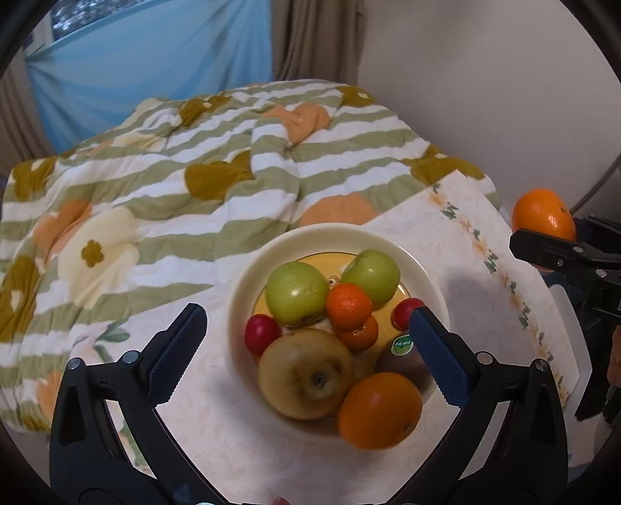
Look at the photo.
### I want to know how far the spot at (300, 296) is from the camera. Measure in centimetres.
Somewhere near 18.0 centimetres.

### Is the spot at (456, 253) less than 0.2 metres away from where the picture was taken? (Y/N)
N.

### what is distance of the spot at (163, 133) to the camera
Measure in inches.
Around 26.6 inches.

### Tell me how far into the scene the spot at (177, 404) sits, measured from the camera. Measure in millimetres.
About 157 millimetres.

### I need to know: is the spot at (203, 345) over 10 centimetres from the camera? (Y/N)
Y.

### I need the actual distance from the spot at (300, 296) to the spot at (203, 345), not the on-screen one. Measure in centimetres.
They're about 11.1 centimetres apart.

